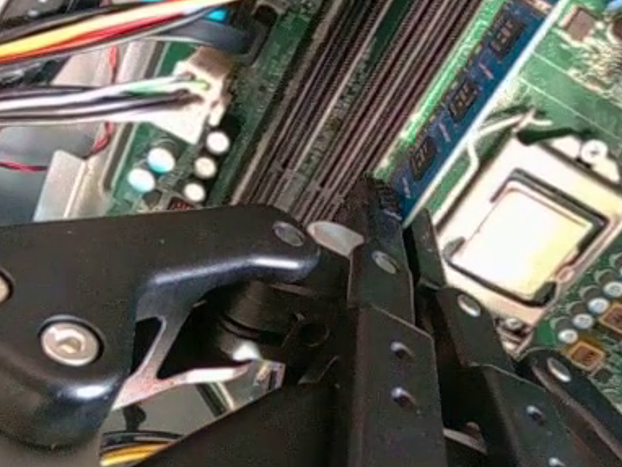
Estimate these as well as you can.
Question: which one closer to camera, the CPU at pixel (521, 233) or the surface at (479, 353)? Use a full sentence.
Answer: Between the CPU at pixel (521, 233) and the surface at (479, 353), the one that comes first in depth is the surface at (479, 353).

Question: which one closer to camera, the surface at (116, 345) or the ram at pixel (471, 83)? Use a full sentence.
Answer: Between the surface at (116, 345) and the ram at pixel (471, 83), the one that comes first in depth is the surface at (116, 345).

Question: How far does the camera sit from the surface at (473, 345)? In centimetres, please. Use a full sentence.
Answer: The distance from the camera to the surface at (473, 345) is 11.4 cm.

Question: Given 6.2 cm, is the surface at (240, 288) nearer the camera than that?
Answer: no

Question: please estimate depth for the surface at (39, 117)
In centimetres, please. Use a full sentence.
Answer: In this image, the depth of the surface at (39, 117) is roughly 14.2 cm.

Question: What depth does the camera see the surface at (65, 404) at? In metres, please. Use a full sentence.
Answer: The distance from the camera to the surface at (65, 404) is 0.069 m.

